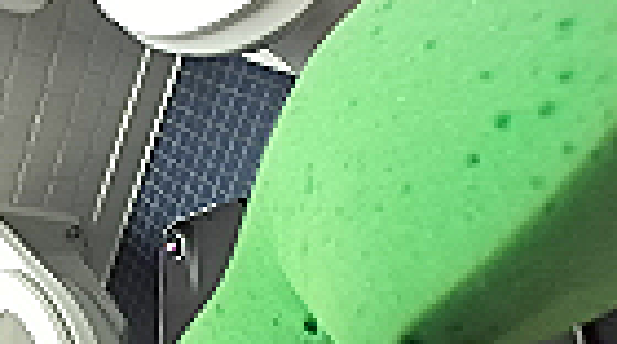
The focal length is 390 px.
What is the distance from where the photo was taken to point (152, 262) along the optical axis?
117.8 centimetres

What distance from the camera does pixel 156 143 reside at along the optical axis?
1.207 metres

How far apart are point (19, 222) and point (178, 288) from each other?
1.937 feet

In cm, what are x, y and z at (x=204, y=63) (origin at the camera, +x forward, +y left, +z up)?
(110.7, 29.9, 31.1)

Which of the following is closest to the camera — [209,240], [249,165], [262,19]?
[262,19]

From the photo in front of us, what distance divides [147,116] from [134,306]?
613 millimetres

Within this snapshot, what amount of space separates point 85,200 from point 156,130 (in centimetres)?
30.1

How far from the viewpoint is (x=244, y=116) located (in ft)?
3.382

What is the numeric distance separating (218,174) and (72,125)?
41.5cm

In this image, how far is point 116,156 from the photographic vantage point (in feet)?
3.793

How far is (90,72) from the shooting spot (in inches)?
39.70

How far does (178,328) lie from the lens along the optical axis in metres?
0.685

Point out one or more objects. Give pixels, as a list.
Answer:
- sponge (464, 160)

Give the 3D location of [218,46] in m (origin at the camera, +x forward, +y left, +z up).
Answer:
(0.546, 0.128, 0.178)

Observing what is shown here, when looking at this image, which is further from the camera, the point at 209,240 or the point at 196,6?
the point at 209,240

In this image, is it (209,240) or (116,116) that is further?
(116,116)

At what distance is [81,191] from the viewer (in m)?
1.117

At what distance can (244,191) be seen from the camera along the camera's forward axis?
3.312 feet
